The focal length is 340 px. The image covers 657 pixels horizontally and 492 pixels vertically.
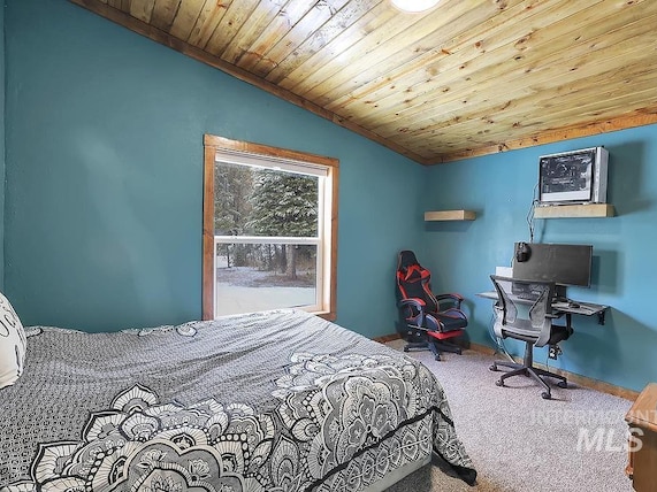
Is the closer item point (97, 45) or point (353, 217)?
point (97, 45)

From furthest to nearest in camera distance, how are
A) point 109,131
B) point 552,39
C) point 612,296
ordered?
point 612,296
point 109,131
point 552,39

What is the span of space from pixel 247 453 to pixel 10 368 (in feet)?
3.37

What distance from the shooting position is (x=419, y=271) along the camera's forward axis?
4.03m

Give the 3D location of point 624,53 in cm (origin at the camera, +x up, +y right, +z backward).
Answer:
(118, 181, -205)

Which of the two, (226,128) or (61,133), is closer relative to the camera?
(61,133)

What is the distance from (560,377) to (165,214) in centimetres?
360

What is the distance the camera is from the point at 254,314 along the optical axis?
277 cm

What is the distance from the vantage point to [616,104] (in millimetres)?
2583

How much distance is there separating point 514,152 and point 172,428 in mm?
3739

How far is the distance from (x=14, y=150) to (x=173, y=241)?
3.59ft

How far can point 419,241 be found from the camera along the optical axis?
14.2 feet

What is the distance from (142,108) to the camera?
2526 mm

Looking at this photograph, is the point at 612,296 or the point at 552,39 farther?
the point at 612,296

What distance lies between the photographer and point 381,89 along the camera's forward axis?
2.88 metres

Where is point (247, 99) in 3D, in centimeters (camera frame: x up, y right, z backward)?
(130, -72, -298)

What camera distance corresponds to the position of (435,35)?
2.16 metres

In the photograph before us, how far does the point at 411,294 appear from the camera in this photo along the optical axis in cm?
394

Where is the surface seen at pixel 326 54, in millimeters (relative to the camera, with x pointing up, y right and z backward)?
(1430, -18, -2504)

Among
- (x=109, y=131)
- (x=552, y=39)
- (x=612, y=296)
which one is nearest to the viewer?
(x=552, y=39)

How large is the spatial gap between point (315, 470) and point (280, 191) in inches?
99.4

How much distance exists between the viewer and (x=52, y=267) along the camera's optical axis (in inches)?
89.2

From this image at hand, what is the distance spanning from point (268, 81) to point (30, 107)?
1733 mm
